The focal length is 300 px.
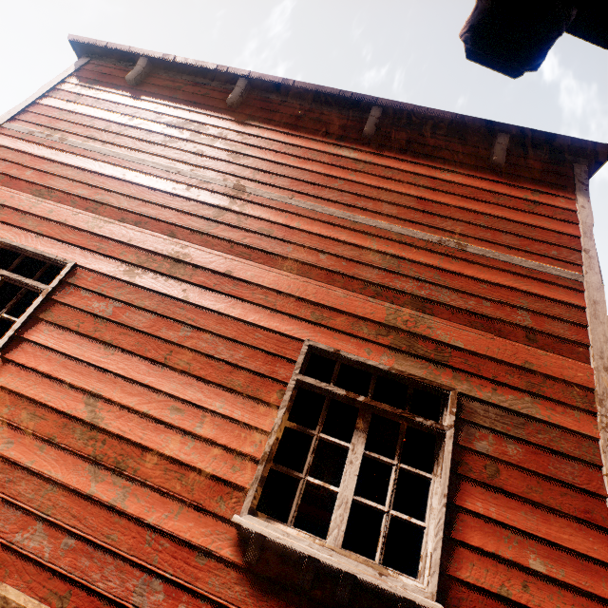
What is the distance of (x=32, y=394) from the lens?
2615 millimetres

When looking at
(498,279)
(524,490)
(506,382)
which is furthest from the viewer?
(498,279)

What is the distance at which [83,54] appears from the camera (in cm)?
534

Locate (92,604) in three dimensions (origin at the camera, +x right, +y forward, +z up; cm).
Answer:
(-139, 200, -198)

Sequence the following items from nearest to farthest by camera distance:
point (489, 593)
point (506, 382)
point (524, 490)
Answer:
point (489, 593) < point (524, 490) < point (506, 382)

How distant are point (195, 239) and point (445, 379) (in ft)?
9.72

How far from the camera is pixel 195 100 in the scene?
15.5ft

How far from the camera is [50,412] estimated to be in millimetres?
2562

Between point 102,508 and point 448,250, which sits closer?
point 102,508

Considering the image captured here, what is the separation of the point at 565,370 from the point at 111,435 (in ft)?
13.1

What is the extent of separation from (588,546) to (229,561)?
2560 millimetres

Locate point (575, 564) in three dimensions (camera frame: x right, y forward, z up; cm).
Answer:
(191, 214, -183)

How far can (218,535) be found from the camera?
2.18 m

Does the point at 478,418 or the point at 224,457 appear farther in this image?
the point at 478,418

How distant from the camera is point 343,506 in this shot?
2305 millimetres

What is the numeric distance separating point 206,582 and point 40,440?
172 centimetres

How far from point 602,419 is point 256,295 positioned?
3234mm

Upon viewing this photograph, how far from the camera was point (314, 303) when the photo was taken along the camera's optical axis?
10.1ft

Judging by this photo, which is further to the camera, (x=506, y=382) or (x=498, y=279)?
(x=498, y=279)

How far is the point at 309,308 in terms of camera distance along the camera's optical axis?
306 cm

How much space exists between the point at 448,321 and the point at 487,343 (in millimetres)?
391

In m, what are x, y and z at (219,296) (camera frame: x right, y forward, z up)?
(-0.86, 3.11, 0.07)

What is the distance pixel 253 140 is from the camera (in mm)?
4305
